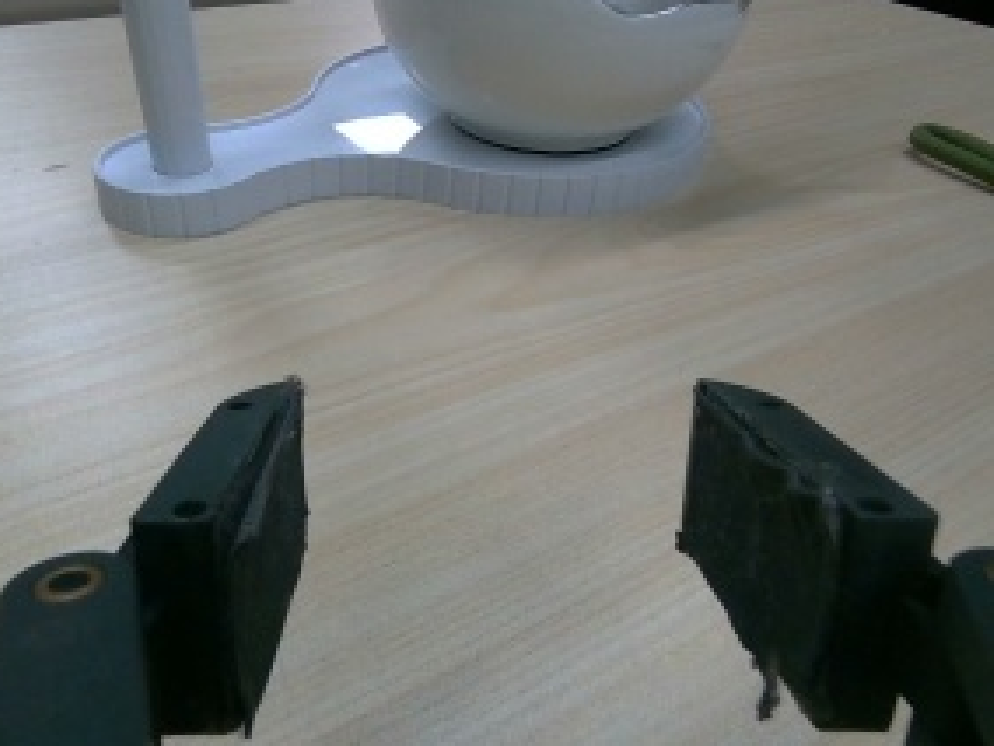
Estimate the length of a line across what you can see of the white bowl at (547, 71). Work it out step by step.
Physical span: about 11.2 cm
Opposite edges: (397, 56), (726, 56)
Span in the image = 726 - 397 = 329 px
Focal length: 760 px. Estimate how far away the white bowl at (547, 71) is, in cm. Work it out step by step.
Distance = focal length * physical span / span in the image = 760 * 11.2 / 329 = 25.9 cm
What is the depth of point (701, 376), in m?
0.206
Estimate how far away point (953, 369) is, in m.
0.215
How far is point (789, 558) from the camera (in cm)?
7.8
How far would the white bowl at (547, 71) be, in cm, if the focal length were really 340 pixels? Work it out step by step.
Distance = focal length * physical span / span in the image = 340 * 11.2 / 329 = 11.6 cm
